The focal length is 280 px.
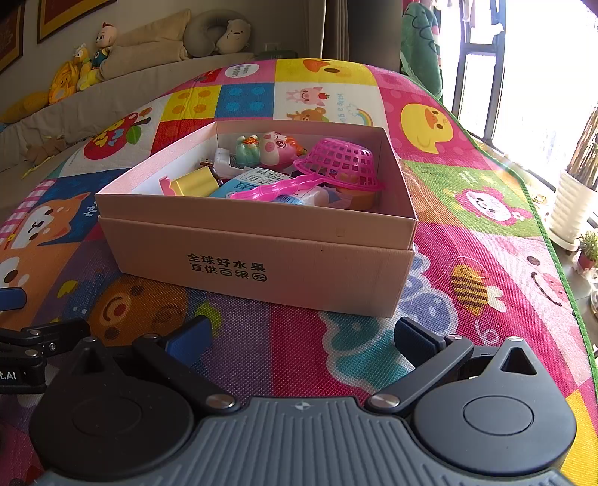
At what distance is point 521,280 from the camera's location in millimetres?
193

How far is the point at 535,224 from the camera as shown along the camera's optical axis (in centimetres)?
29.4

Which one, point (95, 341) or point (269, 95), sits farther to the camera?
point (269, 95)

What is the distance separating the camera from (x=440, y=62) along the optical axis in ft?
3.609

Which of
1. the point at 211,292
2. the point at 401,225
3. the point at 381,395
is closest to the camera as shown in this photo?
the point at 381,395

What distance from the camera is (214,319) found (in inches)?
6.28

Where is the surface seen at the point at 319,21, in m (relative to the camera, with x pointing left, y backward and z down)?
(-0.051, -0.623, -0.691)

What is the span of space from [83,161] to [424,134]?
2.046 ft

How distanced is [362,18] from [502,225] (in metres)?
0.929

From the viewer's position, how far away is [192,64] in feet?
3.050

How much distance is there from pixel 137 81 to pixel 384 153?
1.269 metres

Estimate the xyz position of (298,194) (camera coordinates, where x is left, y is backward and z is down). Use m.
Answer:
(0.003, -0.193, -0.040)

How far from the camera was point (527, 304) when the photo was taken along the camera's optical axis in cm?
16.6

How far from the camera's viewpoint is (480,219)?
29.0 centimetres

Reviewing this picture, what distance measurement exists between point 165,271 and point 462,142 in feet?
1.809

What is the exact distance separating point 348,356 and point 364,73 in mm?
560

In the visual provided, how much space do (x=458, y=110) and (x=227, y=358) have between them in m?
3.463

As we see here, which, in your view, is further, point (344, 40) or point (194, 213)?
point (344, 40)

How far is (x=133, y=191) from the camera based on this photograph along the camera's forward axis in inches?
6.99

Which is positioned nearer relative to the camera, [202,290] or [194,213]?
[194,213]

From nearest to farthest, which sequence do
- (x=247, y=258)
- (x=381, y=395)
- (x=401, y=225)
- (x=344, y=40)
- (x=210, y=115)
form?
(x=381, y=395)
(x=401, y=225)
(x=247, y=258)
(x=210, y=115)
(x=344, y=40)

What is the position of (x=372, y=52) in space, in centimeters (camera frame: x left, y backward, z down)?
(-26.6, -84.3, -76.7)

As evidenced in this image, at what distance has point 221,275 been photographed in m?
0.161
